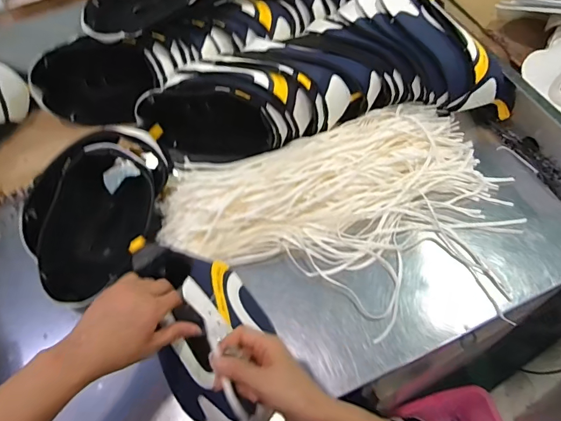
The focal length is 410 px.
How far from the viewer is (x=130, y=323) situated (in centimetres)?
43.1

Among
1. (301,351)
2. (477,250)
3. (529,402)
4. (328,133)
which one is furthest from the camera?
(529,402)

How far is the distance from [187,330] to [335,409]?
0.190m

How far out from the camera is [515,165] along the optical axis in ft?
2.113

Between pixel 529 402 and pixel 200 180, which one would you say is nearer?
pixel 200 180

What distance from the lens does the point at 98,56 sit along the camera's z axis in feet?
2.472

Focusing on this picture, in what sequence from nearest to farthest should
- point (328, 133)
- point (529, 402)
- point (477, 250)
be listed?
point (477, 250) < point (328, 133) < point (529, 402)

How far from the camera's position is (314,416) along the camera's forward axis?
1.283 ft

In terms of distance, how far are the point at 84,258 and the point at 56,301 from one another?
0.077 metres

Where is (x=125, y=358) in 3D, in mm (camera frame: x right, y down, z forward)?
(-156, 150, 427)

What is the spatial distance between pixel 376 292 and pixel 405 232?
0.105 m

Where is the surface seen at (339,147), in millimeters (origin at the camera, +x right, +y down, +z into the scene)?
(93, -99, 626)

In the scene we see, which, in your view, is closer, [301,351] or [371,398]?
[301,351]

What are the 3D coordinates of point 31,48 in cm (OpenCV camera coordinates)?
(-45.6, -29.9, 77.9)

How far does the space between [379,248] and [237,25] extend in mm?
445

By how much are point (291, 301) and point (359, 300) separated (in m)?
0.093

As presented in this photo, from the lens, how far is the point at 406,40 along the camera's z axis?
1.997 feet

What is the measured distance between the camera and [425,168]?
0.611m

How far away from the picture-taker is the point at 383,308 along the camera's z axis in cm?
53.4

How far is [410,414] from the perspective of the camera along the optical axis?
3.238ft

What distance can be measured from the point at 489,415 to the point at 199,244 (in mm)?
891

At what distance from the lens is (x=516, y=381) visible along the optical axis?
111.5cm

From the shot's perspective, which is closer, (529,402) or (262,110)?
(262,110)
